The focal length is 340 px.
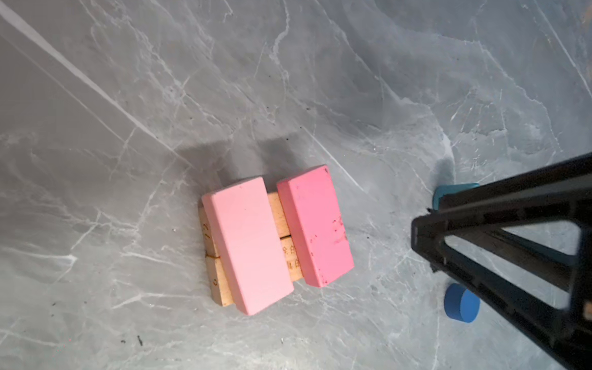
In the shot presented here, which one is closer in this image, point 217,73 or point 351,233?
point 217,73

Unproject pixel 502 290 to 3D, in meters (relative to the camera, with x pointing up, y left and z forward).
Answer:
(-0.040, -0.083, 0.138)

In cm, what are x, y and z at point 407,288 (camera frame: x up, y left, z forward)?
(-7.9, -8.9, 27.5)

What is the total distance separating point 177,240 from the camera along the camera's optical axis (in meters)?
0.176

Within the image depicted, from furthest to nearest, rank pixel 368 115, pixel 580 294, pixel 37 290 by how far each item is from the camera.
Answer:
pixel 368 115 > pixel 37 290 > pixel 580 294

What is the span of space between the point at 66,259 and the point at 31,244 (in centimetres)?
1.5

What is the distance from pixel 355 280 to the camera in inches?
9.60

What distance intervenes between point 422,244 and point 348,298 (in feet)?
0.306

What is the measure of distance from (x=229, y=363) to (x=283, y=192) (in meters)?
0.097

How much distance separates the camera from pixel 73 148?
0.504ft

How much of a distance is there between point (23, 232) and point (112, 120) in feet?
0.198

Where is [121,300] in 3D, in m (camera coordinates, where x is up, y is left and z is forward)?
(-0.053, 0.085, 0.159)

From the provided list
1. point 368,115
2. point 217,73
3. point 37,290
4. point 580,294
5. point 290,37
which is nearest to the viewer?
point 580,294

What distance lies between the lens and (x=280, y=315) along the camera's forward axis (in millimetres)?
208

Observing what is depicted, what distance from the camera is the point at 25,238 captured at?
141 millimetres

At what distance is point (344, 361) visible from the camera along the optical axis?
9.22 inches

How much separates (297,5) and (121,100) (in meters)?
0.126

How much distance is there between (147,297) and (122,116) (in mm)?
85

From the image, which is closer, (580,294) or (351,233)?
(580,294)

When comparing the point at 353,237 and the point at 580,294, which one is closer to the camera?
the point at 580,294

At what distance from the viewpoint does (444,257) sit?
0.157 meters

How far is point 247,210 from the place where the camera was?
168 millimetres

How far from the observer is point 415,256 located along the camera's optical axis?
28.2 cm
